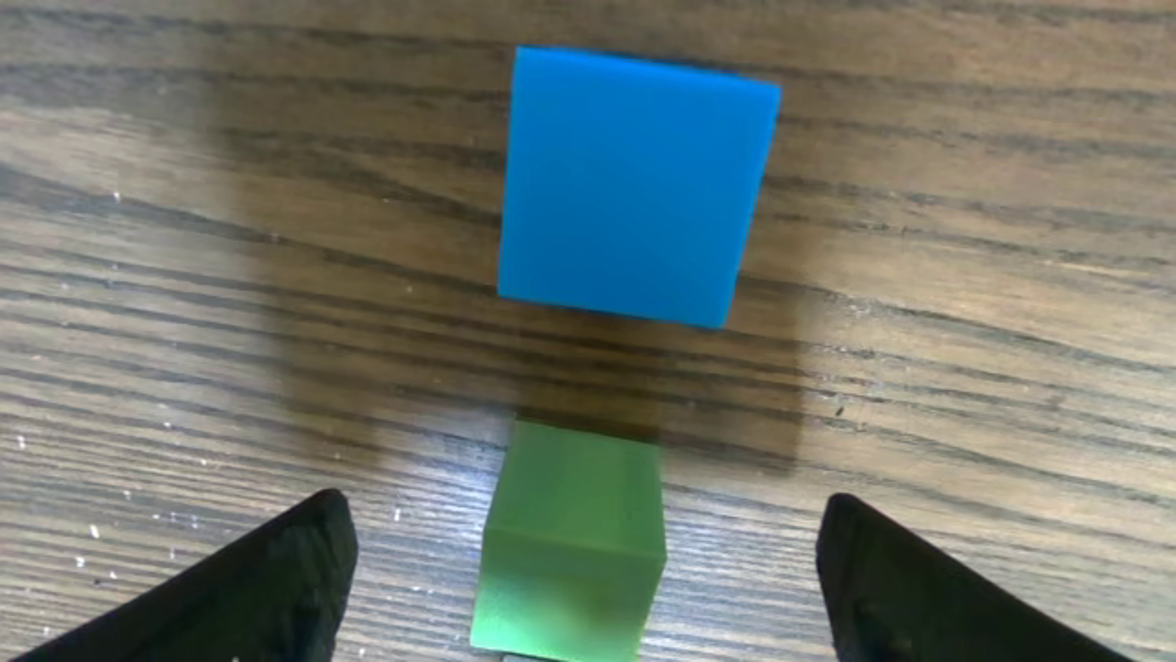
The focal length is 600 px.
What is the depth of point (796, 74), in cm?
8.2
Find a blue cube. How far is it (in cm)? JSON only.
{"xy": [640, 184], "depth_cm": 6.7}
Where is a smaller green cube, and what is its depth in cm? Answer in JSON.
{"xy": [572, 563], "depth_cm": 8.4}
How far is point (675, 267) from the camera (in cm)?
7.1
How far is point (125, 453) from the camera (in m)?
0.11
